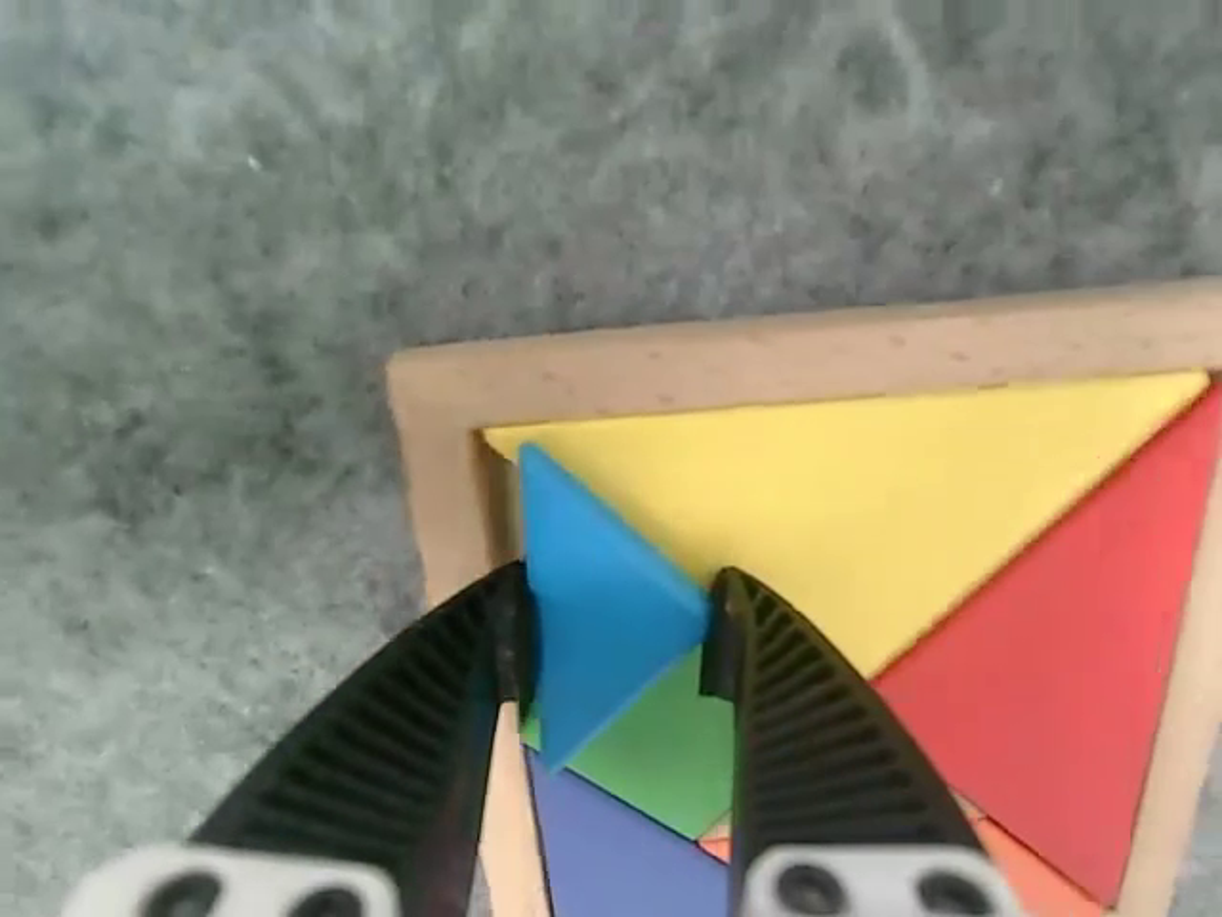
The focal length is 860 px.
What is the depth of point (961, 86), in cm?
10.6
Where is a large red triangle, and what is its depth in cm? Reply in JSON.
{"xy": [1089, 652], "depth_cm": 13.1}
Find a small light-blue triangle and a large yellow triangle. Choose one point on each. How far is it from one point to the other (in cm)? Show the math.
Small light-blue triangle: at (583, 545), depth ≈ 11.5 cm
Large yellow triangle: at (860, 488), depth ≈ 12.0 cm
Offset in the image plane ≈ 3.9 cm
Depth offset = 12.0 − 11.5 = 0.5 cm
Straight-line distance = √(offset in the image plane² + depth offset²) = √(3.9² + 0.5²) = 3.9 cm
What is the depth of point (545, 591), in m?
0.118
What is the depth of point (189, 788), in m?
0.145
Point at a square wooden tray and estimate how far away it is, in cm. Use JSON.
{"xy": [436, 461], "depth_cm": 11.9}
